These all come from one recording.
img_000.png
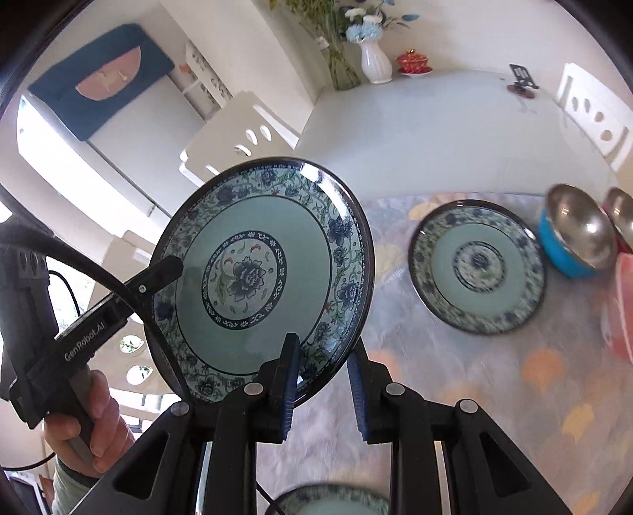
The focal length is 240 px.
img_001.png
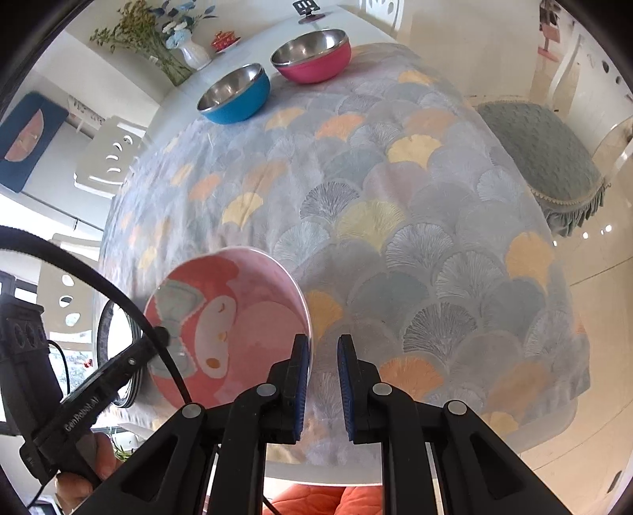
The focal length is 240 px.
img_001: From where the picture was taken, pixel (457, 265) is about 163 mm away.
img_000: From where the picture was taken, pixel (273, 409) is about 70 mm away.
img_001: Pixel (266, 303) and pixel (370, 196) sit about 129 mm from each other.
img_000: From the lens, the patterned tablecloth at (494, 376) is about 184 mm away.
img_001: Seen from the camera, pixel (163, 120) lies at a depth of 521 mm.
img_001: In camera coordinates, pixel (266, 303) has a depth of 204 mm.
